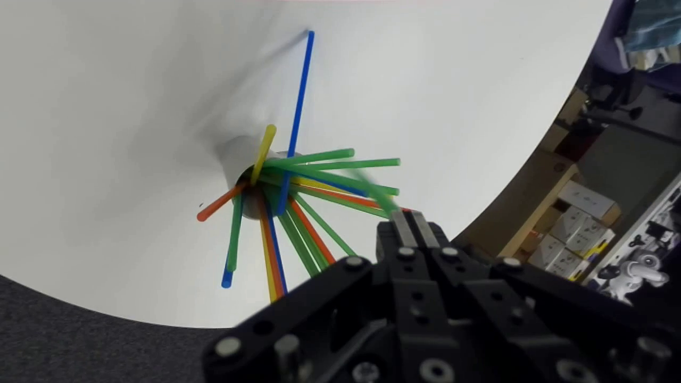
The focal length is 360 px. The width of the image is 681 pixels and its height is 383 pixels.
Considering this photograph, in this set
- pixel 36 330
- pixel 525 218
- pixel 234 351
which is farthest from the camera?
pixel 525 218

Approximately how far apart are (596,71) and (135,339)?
1903 mm

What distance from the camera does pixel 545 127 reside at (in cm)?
87.5

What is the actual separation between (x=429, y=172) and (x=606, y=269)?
1.198 m

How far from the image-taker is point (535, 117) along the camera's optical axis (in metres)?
0.836

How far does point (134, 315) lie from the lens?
57.3 centimetres

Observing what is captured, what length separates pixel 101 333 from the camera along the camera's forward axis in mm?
1439

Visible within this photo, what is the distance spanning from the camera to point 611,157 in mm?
1663

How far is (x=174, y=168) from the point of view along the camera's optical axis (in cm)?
48.7

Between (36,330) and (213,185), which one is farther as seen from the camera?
(36,330)

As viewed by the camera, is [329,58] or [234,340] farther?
[329,58]

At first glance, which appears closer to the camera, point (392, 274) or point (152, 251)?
point (392, 274)

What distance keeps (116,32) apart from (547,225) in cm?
173.1

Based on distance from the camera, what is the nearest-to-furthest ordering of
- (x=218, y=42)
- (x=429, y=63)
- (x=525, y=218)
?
(x=218, y=42)
(x=429, y=63)
(x=525, y=218)

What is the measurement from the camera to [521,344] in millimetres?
77

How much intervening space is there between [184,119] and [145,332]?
141.5 centimetres

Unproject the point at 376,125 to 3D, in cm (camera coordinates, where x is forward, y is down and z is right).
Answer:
(62.0, -11.2, 7.1)

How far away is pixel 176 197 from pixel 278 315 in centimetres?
46.4

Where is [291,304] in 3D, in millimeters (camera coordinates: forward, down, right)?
(99, 31, -12)

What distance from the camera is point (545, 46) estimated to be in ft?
2.398

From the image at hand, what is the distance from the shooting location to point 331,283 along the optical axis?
4.28 inches

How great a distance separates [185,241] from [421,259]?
1.647 ft

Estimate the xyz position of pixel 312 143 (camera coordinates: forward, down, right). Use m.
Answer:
(0.574, -0.074, -0.036)
